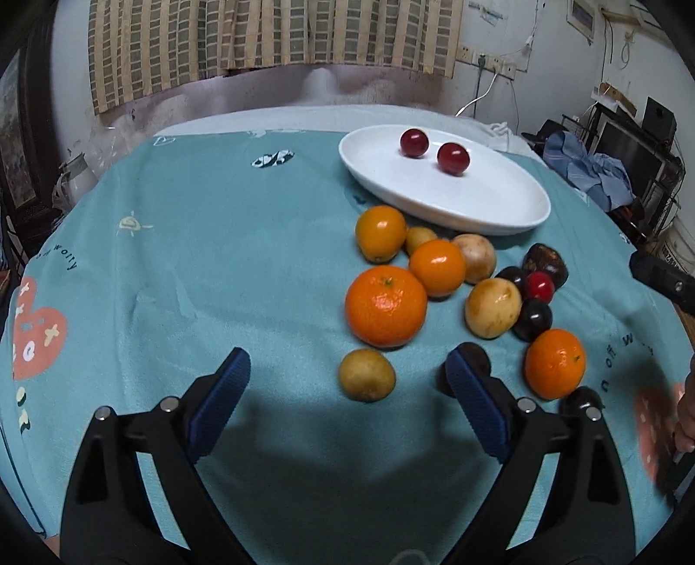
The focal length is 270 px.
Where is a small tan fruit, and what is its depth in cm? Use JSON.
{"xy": [366, 375], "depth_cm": 11.6}
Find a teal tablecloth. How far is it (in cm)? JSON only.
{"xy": [217, 261], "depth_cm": 18.4}
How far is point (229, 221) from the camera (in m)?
0.217
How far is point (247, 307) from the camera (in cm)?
15.9
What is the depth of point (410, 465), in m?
0.103
